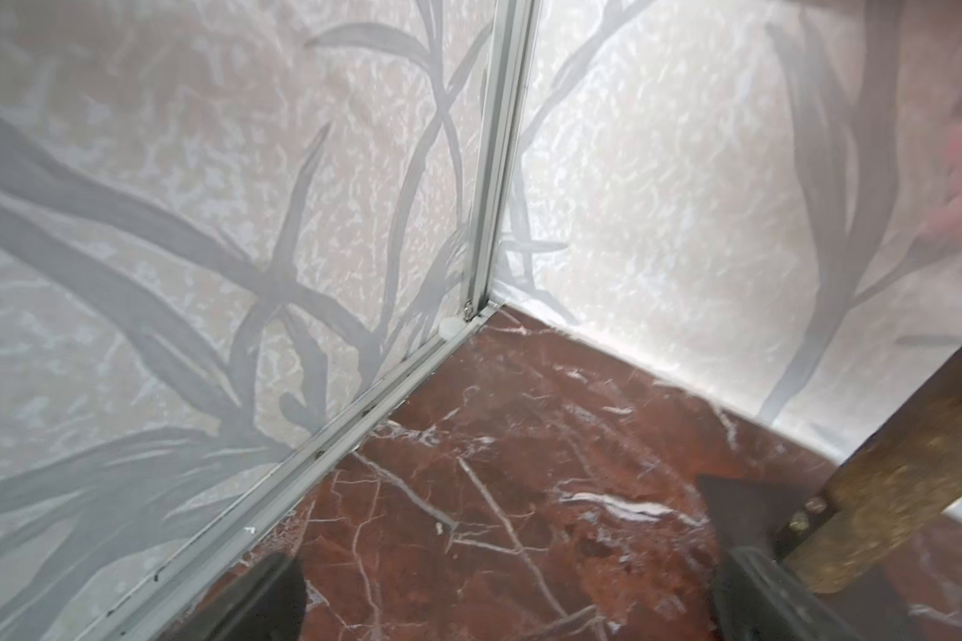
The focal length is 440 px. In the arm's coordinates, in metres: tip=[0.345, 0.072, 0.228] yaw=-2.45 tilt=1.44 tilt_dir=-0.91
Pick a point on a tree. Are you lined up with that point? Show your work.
Tree: at (940, 451)
Going straight down, the gripper lands: below the image
Offset right in the image: about 0.268 m
Offset up in the image: about 0.120 m
Image right, in the arm's axes = (cos(yaw), sin(yaw)) = (cos(-2.45), sin(-2.45)) = (-0.770, -0.638)
Image up, in the arm's axes = (-sin(yaw), cos(yaw)) = (0.638, -0.770)
Move = offset right * image right + offset up * image up = 0.268 * (-0.770, -0.638) + 0.120 * (0.638, -0.770) = (-0.130, -0.263) m
Goal = tip + move = (0.345, 0.072) + (-0.130, -0.263) = (0.215, -0.191) m
Length of the move = sqrt((-0.130)^2 + (-0.263)^2) = 0.293 m
Lined up (within 0.02 m)? 0.293 >= 0.02, so no
